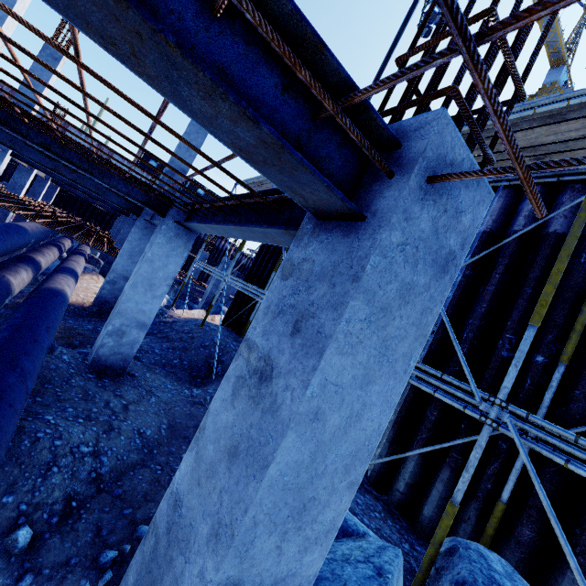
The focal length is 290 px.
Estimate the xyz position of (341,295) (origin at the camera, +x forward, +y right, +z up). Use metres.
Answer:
(1.18, 0.19, -0.01)

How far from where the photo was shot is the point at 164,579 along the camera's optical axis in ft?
4.21

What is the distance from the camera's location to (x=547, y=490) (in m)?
3.60

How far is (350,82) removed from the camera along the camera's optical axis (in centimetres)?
107

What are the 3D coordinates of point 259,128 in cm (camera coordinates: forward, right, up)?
(95, -11, 53)

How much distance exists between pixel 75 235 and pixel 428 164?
11.4 meters

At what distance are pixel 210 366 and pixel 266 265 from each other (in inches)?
193

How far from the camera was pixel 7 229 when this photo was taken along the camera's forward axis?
20.5 ft

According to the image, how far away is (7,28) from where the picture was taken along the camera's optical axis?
726cm

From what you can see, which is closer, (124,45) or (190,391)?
(124,45)

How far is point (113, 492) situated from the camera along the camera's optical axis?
10.5 ft

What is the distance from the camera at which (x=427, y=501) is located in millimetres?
4469

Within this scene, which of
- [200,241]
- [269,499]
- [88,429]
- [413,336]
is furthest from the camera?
[200,241]

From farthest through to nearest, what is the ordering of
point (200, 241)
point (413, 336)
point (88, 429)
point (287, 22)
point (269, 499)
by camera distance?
point (200, 241), point (88, 429), point (413, 336), point (269, 499), point (287, 22)

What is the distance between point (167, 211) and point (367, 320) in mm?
5304

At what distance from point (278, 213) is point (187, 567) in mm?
2291

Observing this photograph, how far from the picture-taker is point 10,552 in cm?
232

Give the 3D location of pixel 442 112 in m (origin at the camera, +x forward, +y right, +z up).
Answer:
(1.18, 0.60, 0.73)

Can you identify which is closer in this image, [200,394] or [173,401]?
[173,401]

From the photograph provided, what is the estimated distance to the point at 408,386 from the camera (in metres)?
5.41

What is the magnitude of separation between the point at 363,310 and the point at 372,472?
5.24 meters

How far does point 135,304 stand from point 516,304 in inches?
252

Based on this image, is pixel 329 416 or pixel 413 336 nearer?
pixel 329 416
